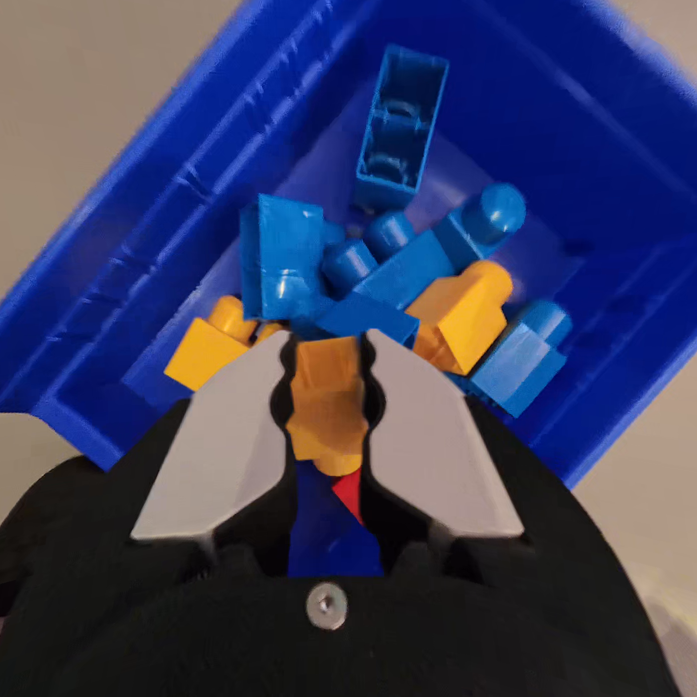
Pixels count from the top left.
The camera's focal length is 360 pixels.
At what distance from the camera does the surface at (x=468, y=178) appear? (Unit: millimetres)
238
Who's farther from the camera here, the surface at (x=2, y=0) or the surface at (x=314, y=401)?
surface at (x=2, y=0)
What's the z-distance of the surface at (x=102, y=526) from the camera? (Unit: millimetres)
62
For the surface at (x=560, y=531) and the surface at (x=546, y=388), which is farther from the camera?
surface at (x=546, y=388)
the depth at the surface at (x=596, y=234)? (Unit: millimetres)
219
